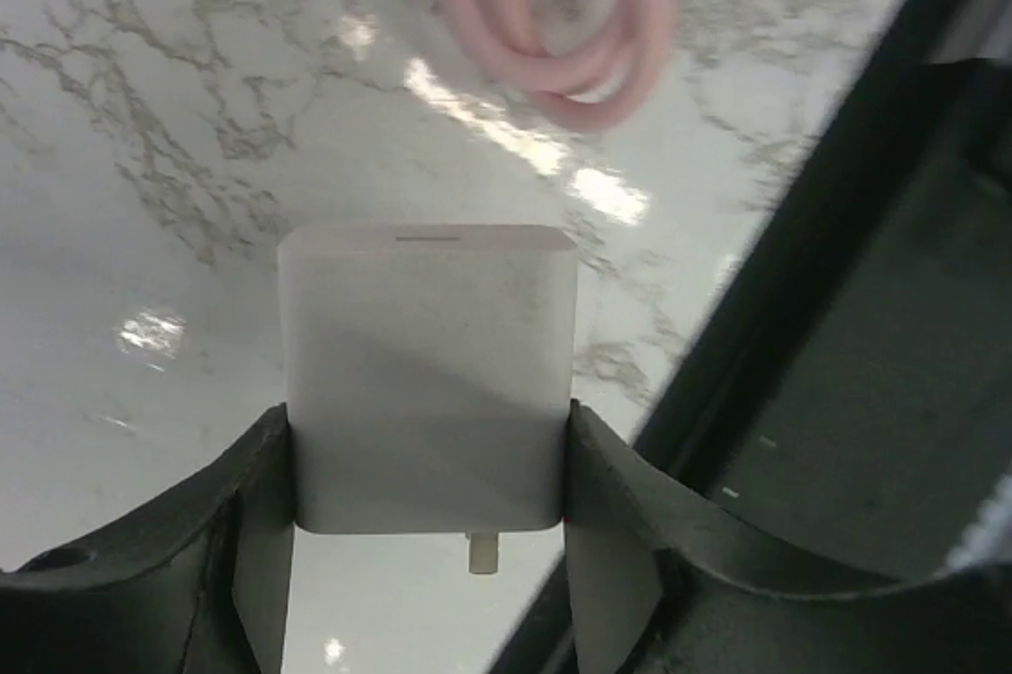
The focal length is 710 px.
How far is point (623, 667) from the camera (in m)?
0.10
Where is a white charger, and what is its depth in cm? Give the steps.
Position in the image: (429, 332)
Edge pixels: (286, 397), (569, 397)
Apparent size = 569 - 286 = 283 px
Actual size ≈ 5.2 cm
Depth = focal length × actual size / apparent size = 710 × 5.2 / 283 = 13.0 cm
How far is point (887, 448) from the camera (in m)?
0.24
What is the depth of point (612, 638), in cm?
10.3
